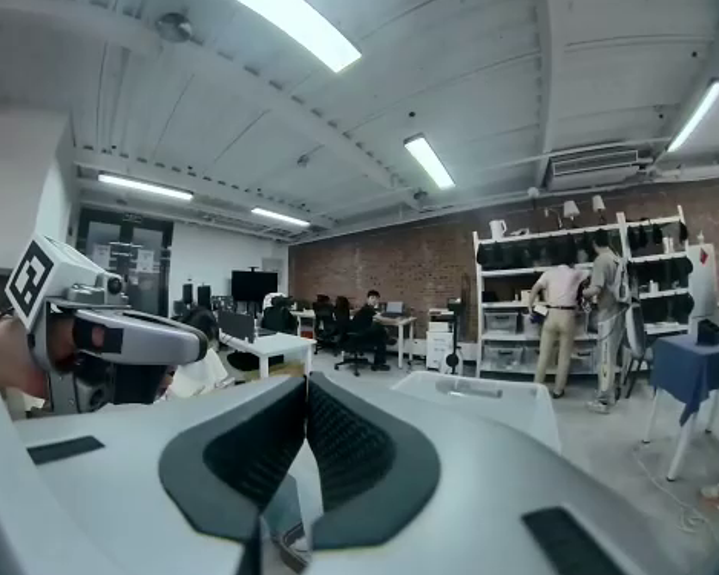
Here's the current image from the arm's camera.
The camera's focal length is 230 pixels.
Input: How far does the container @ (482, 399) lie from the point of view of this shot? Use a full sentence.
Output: The camera's distance to the container @ (482, 399) comes out to 0.71 metres.
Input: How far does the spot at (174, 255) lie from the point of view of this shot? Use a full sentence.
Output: The camera's distance to the spot at (174, 255) comes out to 3.70 metres.
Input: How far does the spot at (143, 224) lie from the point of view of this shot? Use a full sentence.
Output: The camera's distance to the spot at (143, 224) comes out to 3.18 metres.
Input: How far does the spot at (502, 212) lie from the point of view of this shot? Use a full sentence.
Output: The camera's distance to the spot at (502, 212) comes out to 3.43 metres.
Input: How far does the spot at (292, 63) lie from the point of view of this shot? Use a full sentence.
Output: The camera's distance to the spot at (292, 63) comes out to 1.18 metres.
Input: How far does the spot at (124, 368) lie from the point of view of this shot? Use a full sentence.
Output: The camera's distance to the spot at (124, 368) comes out to 0.13 metres.
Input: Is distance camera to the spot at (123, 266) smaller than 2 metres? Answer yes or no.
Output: No
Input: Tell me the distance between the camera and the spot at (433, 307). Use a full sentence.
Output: The spot at (433, 307) lies at roughly 4.04 metres from the camera.
